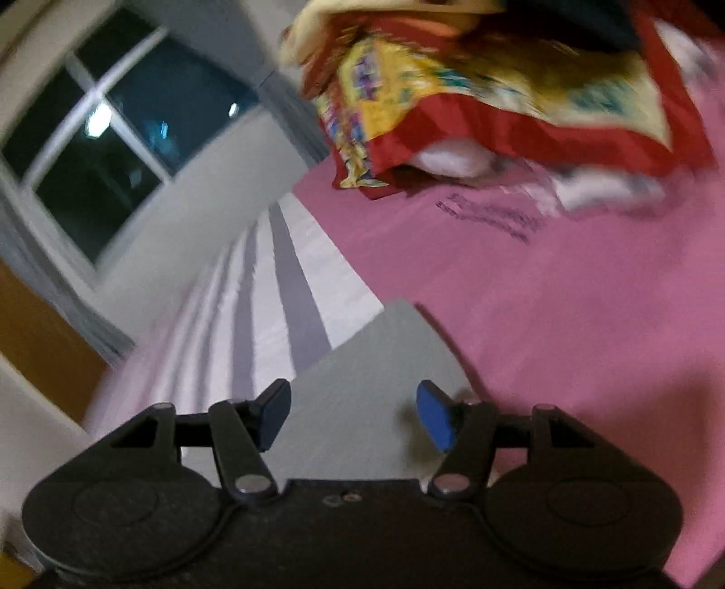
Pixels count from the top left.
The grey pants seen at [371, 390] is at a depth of 24 centimeters.
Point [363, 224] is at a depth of 49 centimeters.
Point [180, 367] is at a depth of 60 centimeters.
